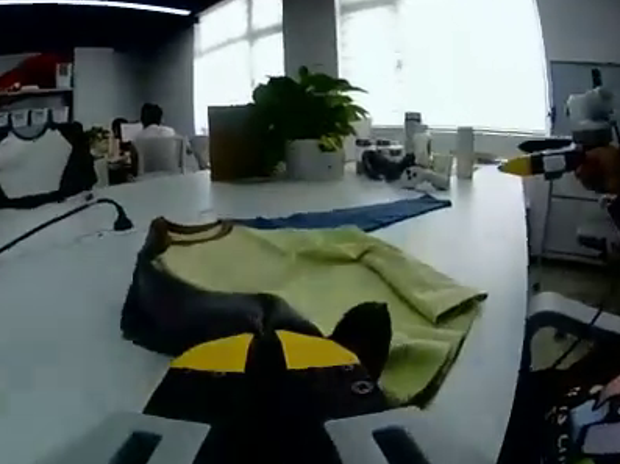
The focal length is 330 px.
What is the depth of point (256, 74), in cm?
352.0
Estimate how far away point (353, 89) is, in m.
1.007
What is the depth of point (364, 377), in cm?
7.7
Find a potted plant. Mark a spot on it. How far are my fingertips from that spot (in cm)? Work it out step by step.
Where the fingertips would meet: at (262, 313), depth: about 12.4 cm
Potted plant: at (305, 116), depth: about 100.3 cm
Ahead = object depth - fingertip depth = 100.3 - 12.4 = 87.9 cm
Right of the fingertips: about 11.6 cm
Down from the fingertips: about -26.9 cm
Distance = sqrt(ahead^2 + right^2 + down^2) = sqrt(87.9^2 + 11.6^2 + (-26.9)^2) = 92.7 cm
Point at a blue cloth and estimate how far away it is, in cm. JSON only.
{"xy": [370, 217], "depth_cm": 55.3}
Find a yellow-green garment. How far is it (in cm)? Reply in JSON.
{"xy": [325, 272], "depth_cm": 35.1}
